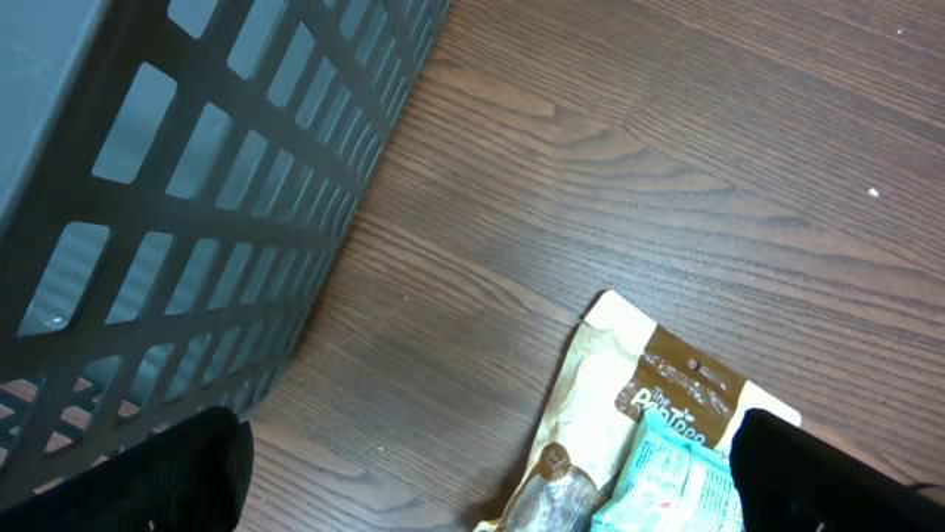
Q: Is the grey slatted basket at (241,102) within 40 millimetres of the gripper's line of approach? (Y/N)
A: N
Q: Starting from the current fingertip position, how should the arm move in the gripper frame to reach the teal pouch in millimeters?
A: right: 117, down: 168, forward: 121
Q: Measure the sideways offset of the brown-and-cream snack bag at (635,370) from the jaws. I need it in millimeters.
A: right: 104
Q: In the direction the gripper is pointing, how far off is the brown-and-cream snack bag in millimeters? Leave out the unit.
A: 178
Q: In the approach direction, what's the distance between the fingertips and the grey slatted basket in millimeters? Leave out the unit.
A: 77
